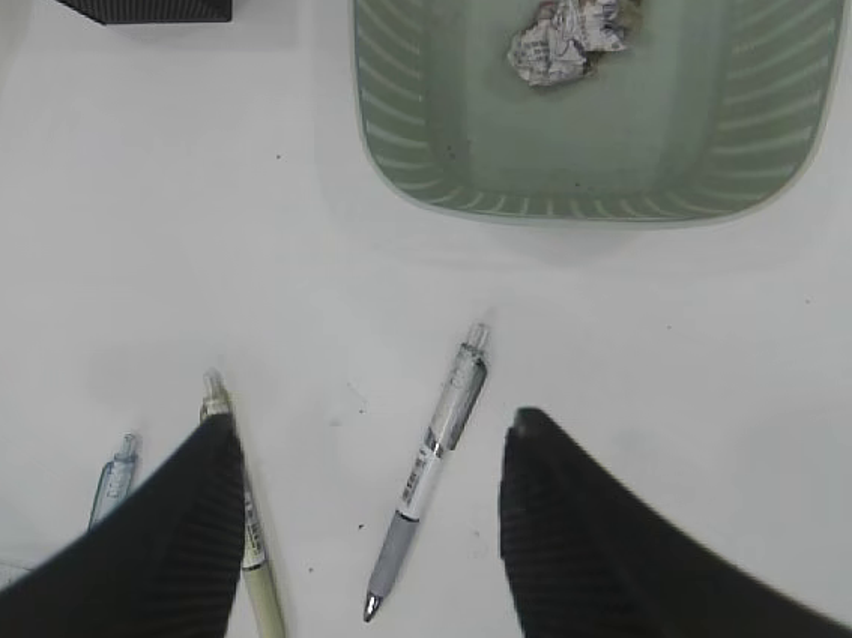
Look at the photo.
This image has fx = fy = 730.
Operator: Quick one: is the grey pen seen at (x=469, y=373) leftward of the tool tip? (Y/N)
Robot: N
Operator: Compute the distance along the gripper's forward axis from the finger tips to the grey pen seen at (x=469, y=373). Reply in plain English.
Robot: Looking down the gripper's axis, the fingertips are behind the grey pen seen at (x=469, y=373) by 18.5 centimeters.
